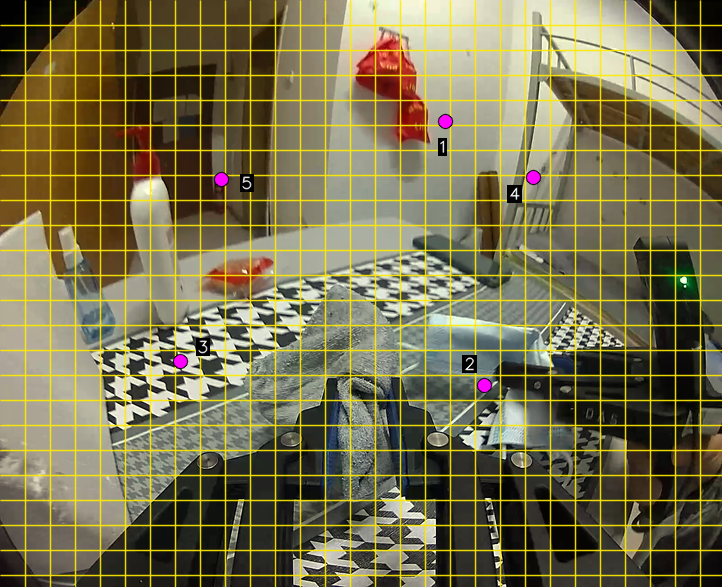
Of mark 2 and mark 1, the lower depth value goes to mark 2.
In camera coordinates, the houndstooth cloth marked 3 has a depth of 0.20 m.
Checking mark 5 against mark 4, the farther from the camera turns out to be mark 5.
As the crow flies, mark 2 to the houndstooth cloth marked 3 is 0.26 m.
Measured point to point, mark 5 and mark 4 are 3.40 m apart.
